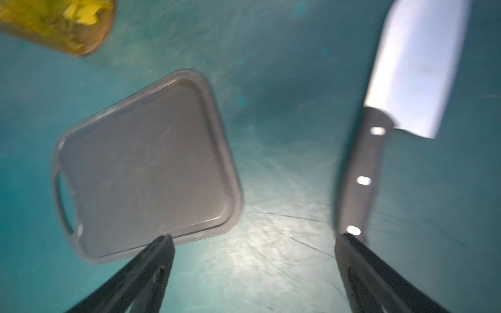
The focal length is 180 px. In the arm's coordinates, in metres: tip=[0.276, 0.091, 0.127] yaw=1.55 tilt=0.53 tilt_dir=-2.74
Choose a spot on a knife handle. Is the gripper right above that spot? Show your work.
Knife handle: pixel (357, 187)
Spot straight below the gripper: (273, 198)
Error right in the picture ~ 0.086 m
Error up in the picture ~ 0.018 m
Picture right, in the arm's axes = (cos(yaw), sin(yaw)) = (cos(1.55), sin(1.55)) = (0.021, 1.000)
Picture up, in the arm's axes = (-sin(yaw), cos(yaw)) = (-1.000, 0.021)
Move = error right * picture right + error up * picture up = 0.086 * (0.021, 1.000) + 0.018 * (-1.000, 0.021) = (-0.016, 0.086) m
New position = tip + move = (0.276, 0.091) + (-0.016, 0.086) = (0.260, 0.177) m
Distance to move = sqrt((-0.016)**2 + 0.086**2) = 0.087 m
Lined up (within 0.02 m)? 0.087 >= 0.02, so no
